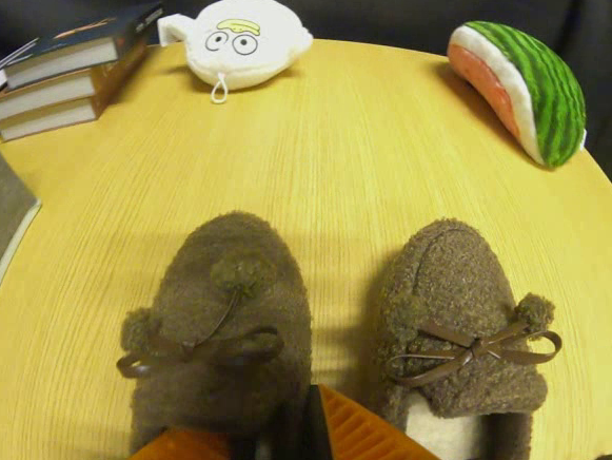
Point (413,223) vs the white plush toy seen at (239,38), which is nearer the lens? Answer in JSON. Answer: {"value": "point (413,223)"}
